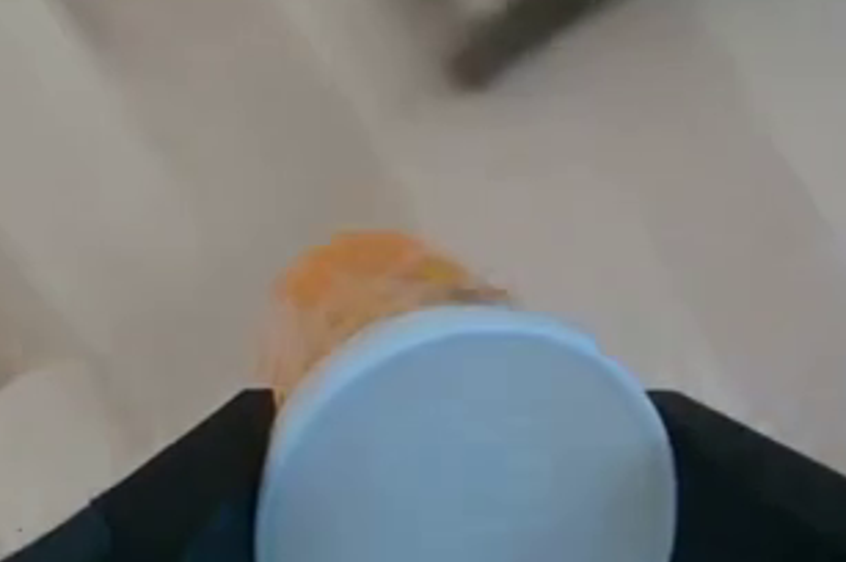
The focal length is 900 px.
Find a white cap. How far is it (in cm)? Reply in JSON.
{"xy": [469, 472], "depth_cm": 8.6}
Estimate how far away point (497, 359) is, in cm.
8.5
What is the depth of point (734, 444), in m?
0.09
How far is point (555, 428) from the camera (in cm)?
8.6
